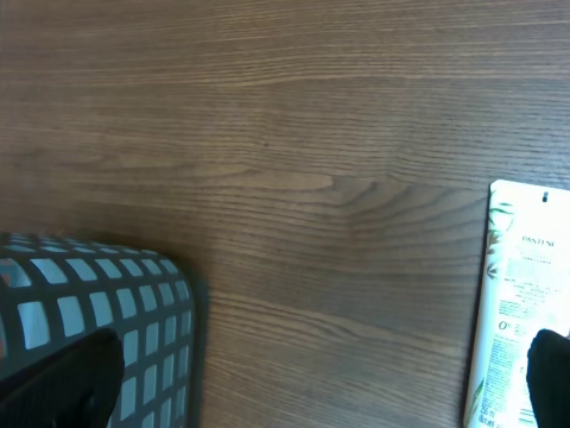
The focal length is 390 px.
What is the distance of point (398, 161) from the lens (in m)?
0.320

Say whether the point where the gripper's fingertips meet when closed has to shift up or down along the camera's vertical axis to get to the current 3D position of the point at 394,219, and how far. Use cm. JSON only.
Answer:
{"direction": "up", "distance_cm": 2.9}

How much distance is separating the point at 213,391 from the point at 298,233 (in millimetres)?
182

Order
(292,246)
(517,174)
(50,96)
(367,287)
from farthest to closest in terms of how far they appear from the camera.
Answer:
(50,96) → (292,246) → (367,287) → (517,174)

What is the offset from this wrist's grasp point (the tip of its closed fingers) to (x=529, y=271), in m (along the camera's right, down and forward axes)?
(0.167, 0.007, 0.165)

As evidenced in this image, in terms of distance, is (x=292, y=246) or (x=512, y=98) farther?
(x=292, y=246)

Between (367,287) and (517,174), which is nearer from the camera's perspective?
(517,174)

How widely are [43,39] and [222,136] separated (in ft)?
0.953

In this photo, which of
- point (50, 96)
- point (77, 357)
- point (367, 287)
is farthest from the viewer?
point (50, 96)

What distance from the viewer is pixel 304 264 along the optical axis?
35.2cm

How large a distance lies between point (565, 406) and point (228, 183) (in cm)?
33.9

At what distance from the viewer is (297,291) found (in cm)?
35.5

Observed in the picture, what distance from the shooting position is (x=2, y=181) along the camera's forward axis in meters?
0.521

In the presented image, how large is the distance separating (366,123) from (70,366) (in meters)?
0.299

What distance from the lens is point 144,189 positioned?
429mm

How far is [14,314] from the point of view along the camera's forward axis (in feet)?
0.664

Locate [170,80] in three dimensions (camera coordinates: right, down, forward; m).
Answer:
(-0.120, -0.141, 0.418)

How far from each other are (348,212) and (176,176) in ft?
0.616

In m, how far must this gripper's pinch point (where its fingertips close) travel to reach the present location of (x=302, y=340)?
0.269

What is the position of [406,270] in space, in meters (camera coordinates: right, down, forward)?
(0.102, 0.047, 0.315)

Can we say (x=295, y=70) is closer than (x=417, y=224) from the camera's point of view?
No

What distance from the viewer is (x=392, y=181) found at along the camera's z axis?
1.055 ft

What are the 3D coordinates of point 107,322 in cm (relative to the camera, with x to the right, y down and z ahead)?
(-11.1, 6.9, 25.3)

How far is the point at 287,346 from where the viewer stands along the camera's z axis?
14.07 inches

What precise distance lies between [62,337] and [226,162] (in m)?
0.214

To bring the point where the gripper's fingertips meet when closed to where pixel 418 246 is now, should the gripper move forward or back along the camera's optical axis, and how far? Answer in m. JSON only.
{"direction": "forward", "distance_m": 0.217}

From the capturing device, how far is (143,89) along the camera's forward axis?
17.04 inches
